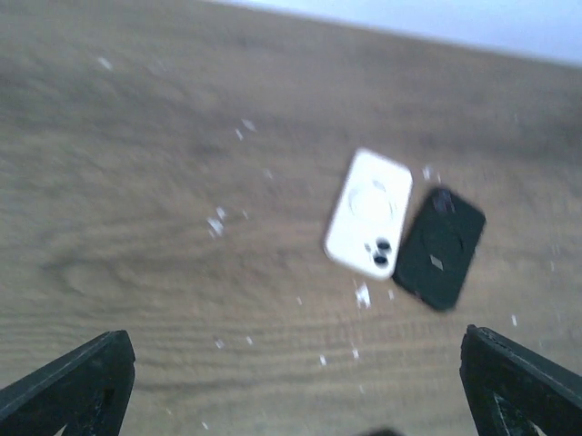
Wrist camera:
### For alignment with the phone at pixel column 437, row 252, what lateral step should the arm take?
Right by 157 mm.

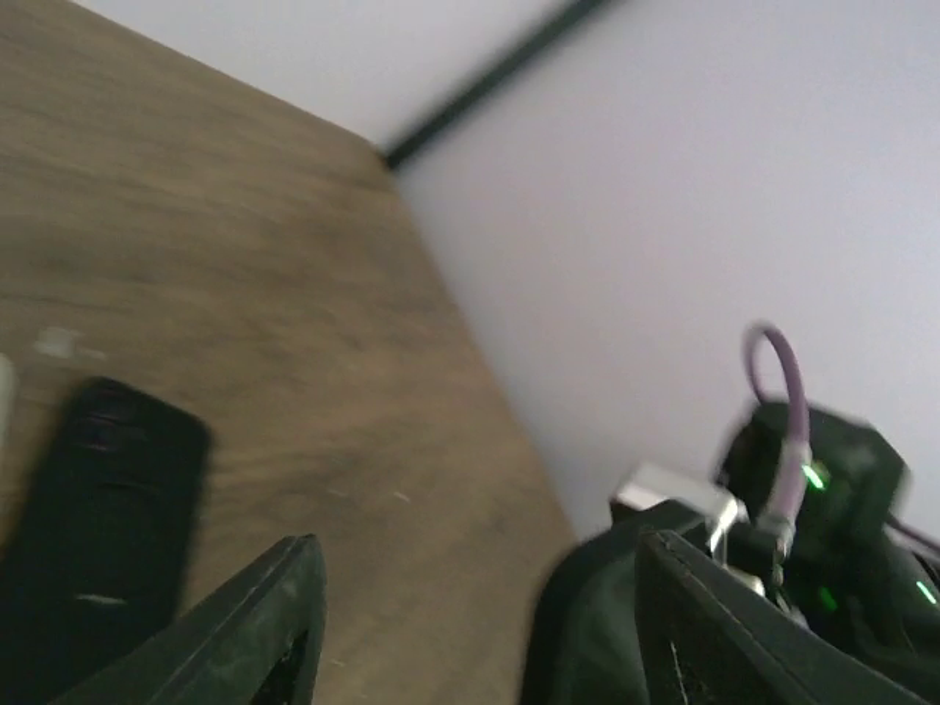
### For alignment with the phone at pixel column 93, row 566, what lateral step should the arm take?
Left by 162 mm.

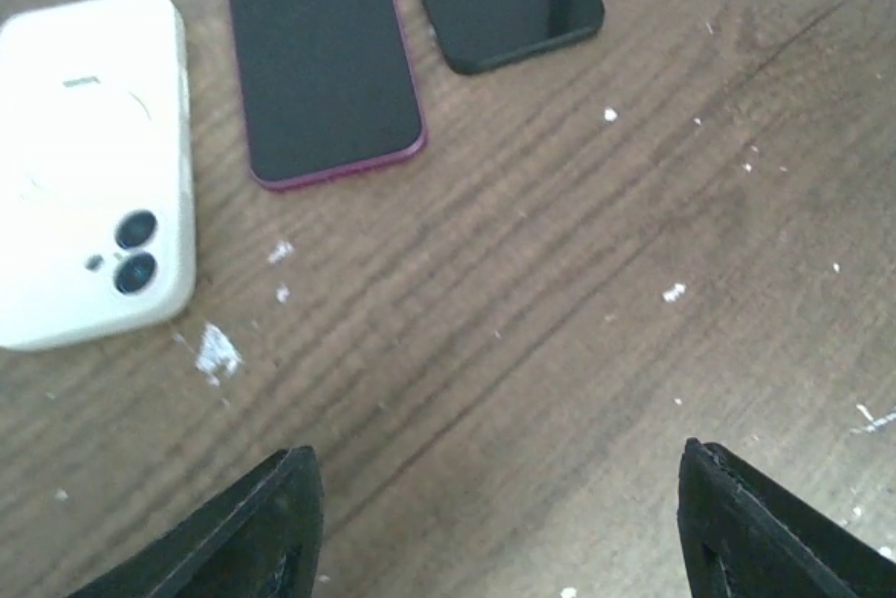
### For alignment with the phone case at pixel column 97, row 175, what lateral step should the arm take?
Left by 154 mm.

